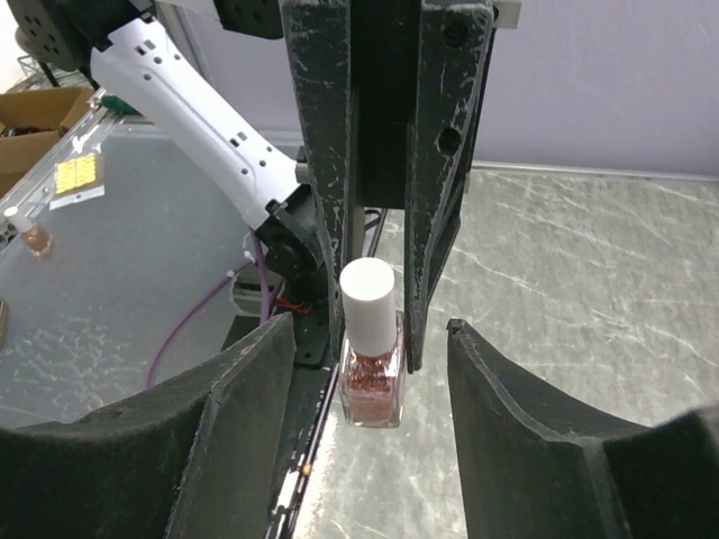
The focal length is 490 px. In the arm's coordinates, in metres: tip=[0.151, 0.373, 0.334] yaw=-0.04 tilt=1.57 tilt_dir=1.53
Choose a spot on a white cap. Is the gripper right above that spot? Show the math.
White cap: at (366, 280)
Where the gripper would land: (368, 328)
Error right in the image ≈ 0.002 m
Error up in the image ≈ 0.005 m
Image right, in the arm's axes = (cos(yaw), sin(yaw)) = (cos(-0.04), sin(-0.04)) = (0.999, -0.040)
Image up, in the arm's axes = (-sin(yaw), cos(yaw)) = (0.040, 0.999)
Move = error right * image right + error up * image up = 0.002 * (0.999, -0.040) + 0.005 * (0.040, 0.999) = (0.002, 0.005) m
New position = tip + move = (0.151, 0.373) + (0.002, 0.005) = (0.153, 0.378) m
Distance to move = sqrt(0.002^2 + 0.005^2) = 0.005 m
Lined up (within 0.02 m)? 0.005 < 0.02, so yes
